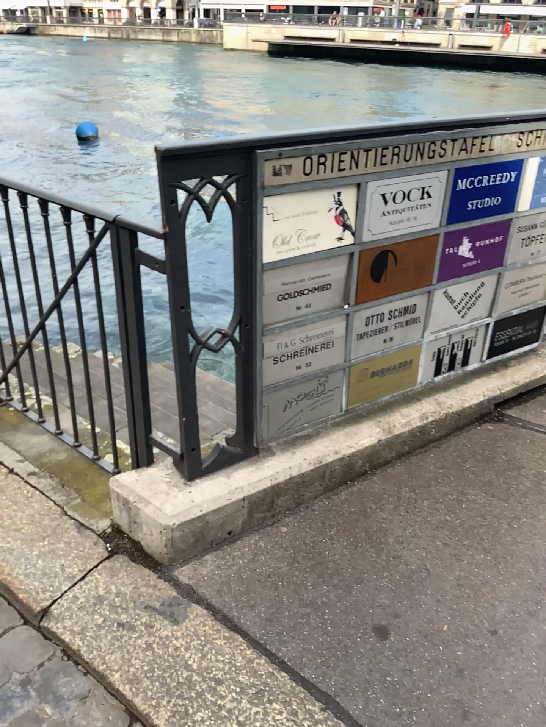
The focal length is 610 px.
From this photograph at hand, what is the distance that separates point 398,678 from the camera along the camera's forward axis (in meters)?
1.53

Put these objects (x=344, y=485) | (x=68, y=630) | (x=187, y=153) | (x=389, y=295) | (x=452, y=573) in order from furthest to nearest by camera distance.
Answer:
(x=344, y=485)
(x=389, y=295)
(x=452, y=573)
(x=68, y=630)
(x=187, y=153)

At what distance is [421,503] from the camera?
2064mm

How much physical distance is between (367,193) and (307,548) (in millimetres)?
1089

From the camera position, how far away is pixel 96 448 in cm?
240

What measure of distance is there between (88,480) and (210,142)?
133 cm

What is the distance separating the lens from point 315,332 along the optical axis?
1.88 m

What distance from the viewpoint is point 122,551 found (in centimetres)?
191

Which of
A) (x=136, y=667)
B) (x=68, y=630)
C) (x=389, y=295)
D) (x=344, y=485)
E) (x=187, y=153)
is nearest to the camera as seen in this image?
(x=187, y=153)

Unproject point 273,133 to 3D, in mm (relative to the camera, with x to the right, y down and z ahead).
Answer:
(3, -586, 1605)

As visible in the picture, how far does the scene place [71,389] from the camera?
2479 millimetres

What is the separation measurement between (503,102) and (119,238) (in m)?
1.27

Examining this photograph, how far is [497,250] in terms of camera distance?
2148mm

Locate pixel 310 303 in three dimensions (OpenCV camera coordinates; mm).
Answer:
(114, -154, 1818)

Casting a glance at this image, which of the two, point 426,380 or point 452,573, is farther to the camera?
point 426,380

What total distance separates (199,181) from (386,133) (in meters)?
0.57

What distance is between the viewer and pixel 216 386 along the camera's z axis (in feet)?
13.2

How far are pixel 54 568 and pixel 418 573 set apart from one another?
1.10 m

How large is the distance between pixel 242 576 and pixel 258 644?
23 centimetres

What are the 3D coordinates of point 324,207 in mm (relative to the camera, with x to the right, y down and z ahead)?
(145, -410, 1683)

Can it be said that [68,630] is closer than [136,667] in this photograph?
No

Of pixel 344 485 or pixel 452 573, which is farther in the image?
pixel 344 485

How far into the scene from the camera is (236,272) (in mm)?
1704
